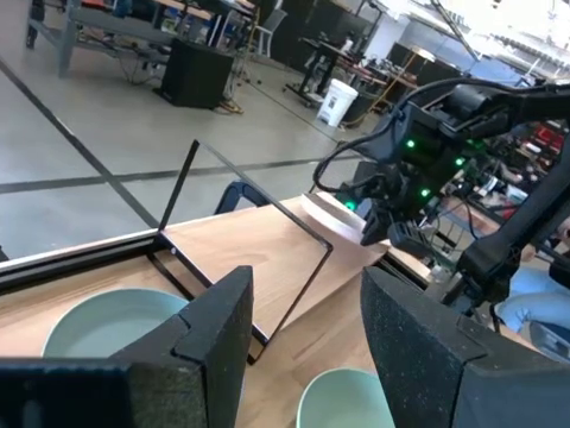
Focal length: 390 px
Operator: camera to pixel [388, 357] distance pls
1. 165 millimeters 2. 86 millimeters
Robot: 2.
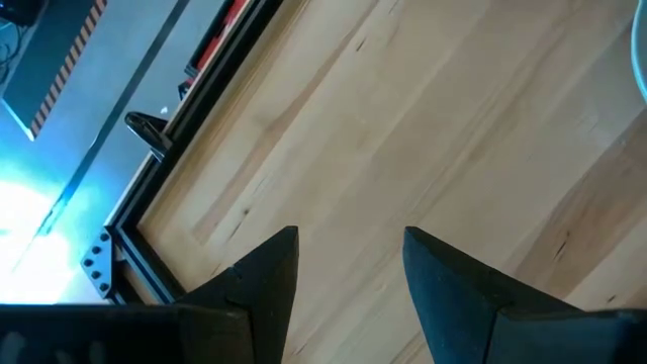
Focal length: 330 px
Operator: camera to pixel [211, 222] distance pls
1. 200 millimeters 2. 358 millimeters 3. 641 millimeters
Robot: 2.
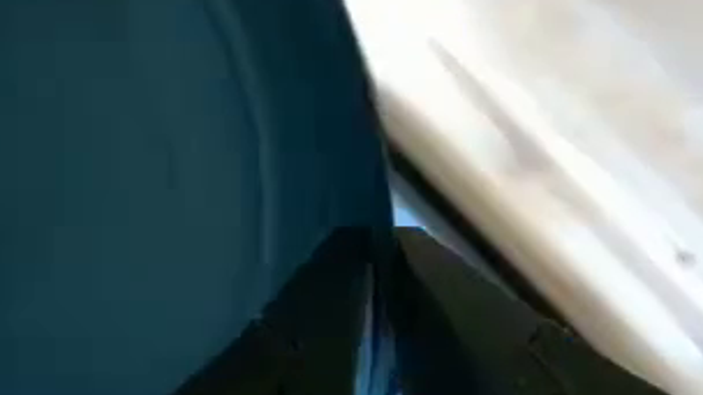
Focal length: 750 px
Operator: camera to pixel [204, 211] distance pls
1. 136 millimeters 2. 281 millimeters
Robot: 1.
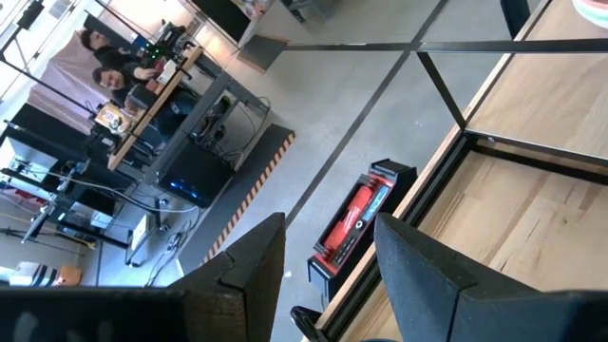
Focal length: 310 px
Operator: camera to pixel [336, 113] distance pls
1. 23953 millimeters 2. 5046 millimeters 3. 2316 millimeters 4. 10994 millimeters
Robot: 3.
